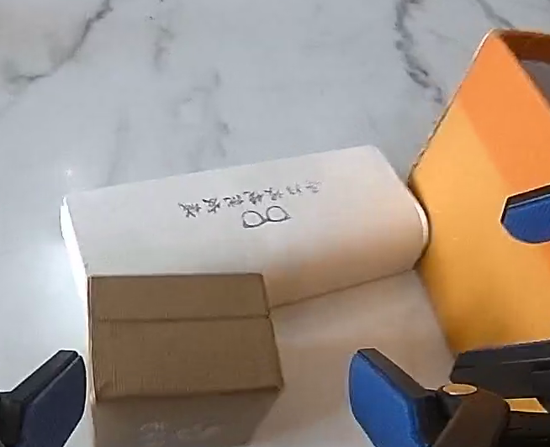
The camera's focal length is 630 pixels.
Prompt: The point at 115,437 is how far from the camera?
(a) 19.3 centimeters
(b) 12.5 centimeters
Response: a

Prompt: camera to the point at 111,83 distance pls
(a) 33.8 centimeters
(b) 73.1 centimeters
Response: a

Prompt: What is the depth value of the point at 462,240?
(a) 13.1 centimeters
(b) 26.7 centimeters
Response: b

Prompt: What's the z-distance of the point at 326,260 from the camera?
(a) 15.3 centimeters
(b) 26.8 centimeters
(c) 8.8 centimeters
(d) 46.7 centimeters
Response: b

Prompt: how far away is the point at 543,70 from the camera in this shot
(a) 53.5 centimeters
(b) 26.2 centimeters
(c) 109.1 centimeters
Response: b

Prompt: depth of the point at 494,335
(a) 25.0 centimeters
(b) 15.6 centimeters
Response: a

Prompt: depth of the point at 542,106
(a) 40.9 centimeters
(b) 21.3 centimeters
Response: b

